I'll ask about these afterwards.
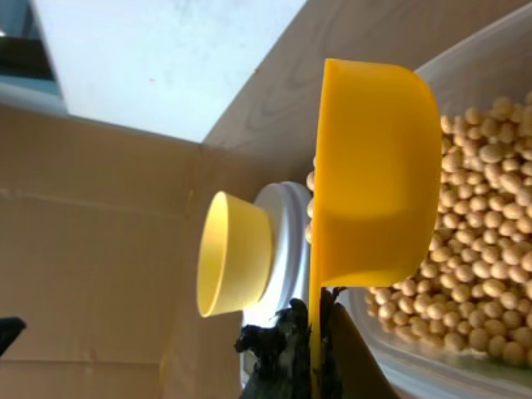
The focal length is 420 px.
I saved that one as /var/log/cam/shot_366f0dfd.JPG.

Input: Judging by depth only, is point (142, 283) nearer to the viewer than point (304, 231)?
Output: no
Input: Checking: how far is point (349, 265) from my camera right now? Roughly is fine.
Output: roughly 9 cm
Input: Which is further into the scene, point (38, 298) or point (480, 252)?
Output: point (38, 298)
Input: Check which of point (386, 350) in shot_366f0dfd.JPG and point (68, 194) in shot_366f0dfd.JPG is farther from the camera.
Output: point (68, 194) in shot_366f0dfd.JPG
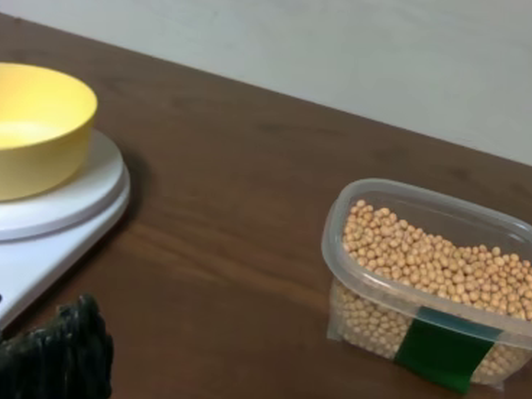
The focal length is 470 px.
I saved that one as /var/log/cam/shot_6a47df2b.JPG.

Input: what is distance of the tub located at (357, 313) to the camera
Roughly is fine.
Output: roughly 28 cm
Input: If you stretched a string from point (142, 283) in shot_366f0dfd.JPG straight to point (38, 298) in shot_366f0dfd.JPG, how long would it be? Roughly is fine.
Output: roughly 24 cm
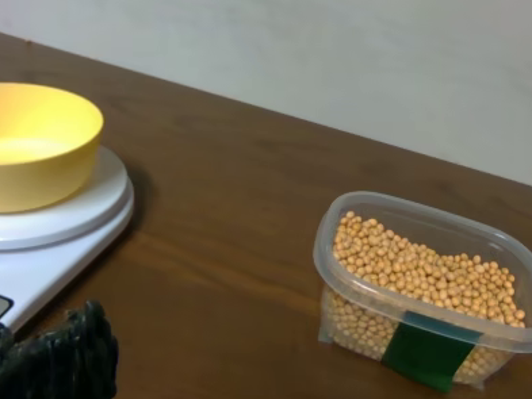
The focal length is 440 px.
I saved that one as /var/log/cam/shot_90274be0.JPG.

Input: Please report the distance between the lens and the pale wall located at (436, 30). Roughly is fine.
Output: roughly 50 cm
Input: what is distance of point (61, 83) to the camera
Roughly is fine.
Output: roughly 59 cm
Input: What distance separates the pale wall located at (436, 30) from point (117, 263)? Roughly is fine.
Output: roughly 43 cm
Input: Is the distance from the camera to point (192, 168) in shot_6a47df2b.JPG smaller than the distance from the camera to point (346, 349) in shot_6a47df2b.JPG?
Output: no
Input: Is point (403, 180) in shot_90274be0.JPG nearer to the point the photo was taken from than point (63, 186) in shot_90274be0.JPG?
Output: no
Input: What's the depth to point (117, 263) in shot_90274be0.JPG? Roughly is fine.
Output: roughly 34 cm
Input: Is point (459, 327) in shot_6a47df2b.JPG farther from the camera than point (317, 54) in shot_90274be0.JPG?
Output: no
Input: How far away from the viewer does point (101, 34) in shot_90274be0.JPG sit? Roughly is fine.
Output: roughly 63 cm
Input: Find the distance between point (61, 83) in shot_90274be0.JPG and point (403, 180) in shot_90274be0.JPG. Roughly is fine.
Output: roughly 45 cm
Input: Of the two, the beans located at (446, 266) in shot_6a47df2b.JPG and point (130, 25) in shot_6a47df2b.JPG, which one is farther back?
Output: point (130, 25) in shot_6a47df2b.JPG
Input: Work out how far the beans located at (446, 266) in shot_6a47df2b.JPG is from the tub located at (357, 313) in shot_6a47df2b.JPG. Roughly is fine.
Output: roughly 7 cm
